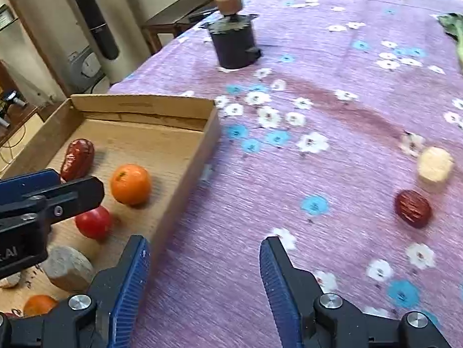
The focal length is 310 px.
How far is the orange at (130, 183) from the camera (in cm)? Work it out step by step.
Physical size ≈ 3.4 cm
Edge pixels: (130, 164), (130, 205)
Apparent size = 205 − 164 = 41 px
Distance = focal length × physical size / apparent size = 310 × 3.4 / 41 = 25.7 cm
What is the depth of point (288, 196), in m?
0.229
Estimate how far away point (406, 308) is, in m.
0.144
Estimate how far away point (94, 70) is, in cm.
218.1
